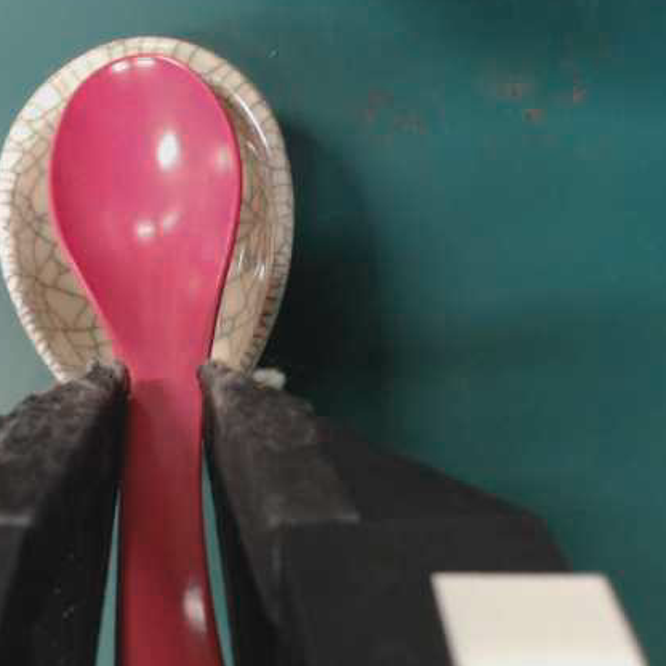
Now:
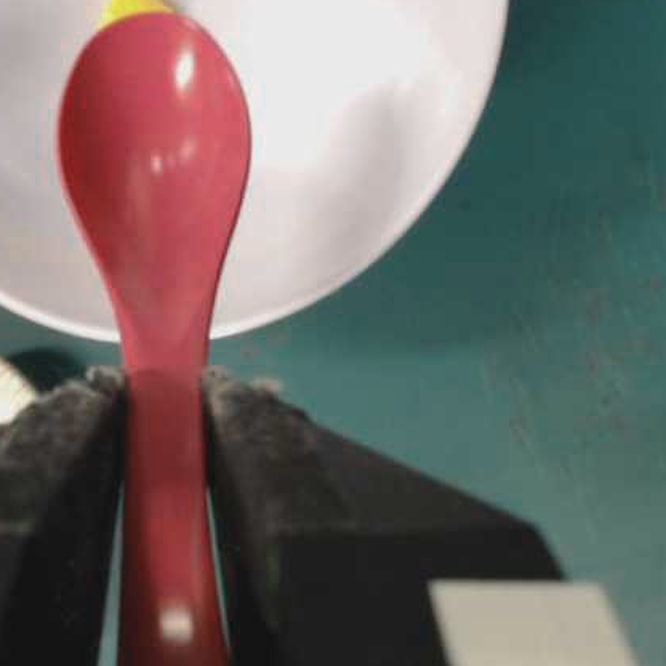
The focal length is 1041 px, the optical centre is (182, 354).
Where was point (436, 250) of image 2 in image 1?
out of view
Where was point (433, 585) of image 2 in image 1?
on the gripper
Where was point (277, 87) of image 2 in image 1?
out of view
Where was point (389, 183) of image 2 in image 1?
out of view
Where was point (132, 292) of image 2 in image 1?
moved
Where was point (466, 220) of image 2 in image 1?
out of view
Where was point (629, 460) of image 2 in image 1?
out of view
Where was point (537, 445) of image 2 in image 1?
out of view
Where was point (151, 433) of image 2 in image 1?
moved
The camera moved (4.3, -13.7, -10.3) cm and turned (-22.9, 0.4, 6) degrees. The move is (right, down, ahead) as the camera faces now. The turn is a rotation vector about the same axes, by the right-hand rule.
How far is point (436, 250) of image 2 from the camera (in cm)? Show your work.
In image 1: out of view, so can't triangulate
Estimated depth ≈ 28.1 cm
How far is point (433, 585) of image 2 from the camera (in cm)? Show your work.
In image 1: it moves with the camera, so can't triangulate
Estimated depth ≈ 8.1 cm
